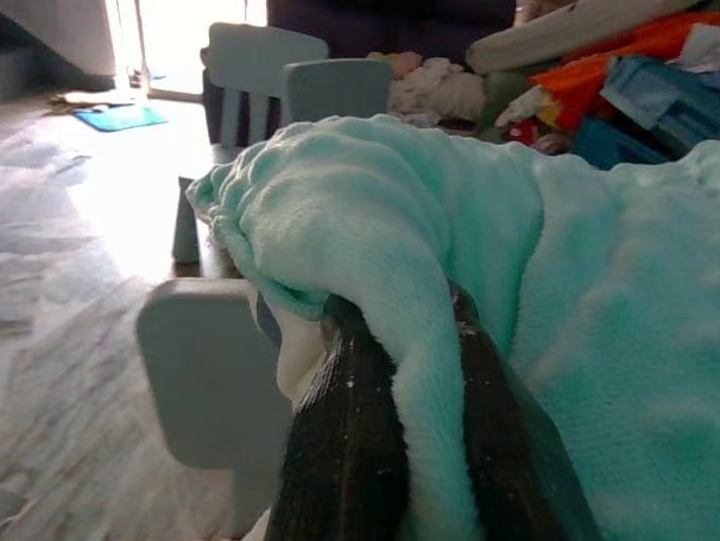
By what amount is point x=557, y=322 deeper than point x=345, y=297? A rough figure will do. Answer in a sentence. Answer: Taking point x=345, y=297 as the reference, point x=557, y=322 is farther away by 2 cm.
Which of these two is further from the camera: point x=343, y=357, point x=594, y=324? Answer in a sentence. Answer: Seen from the camera, of point x=343, y=357 and point x=594, y=324 the further one is point x=594, y=324.
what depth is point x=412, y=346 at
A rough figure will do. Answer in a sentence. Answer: In this image, the depth of point x=412, y=346 is roughly 6 cm.
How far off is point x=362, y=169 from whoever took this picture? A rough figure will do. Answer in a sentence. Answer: Point x=362, y=169 sits 10 cm from the camera.
